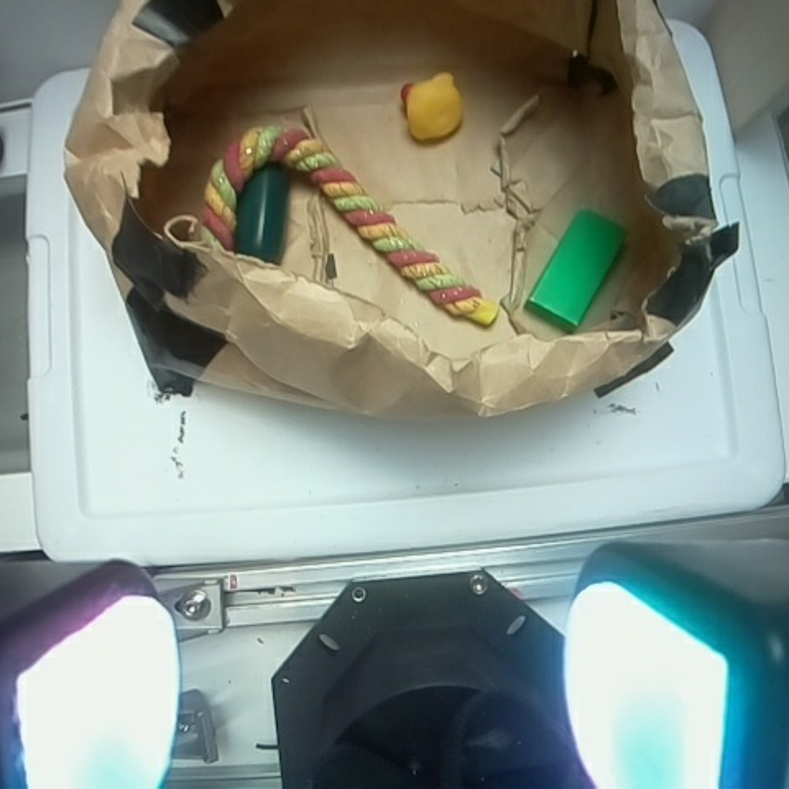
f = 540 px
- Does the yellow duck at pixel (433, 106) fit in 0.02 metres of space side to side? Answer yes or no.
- No
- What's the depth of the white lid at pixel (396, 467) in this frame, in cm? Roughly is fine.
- 29 centimetres
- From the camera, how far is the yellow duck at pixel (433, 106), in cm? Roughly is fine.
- 28 centimetres
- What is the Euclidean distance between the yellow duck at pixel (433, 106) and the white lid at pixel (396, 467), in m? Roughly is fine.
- 0.19 metres
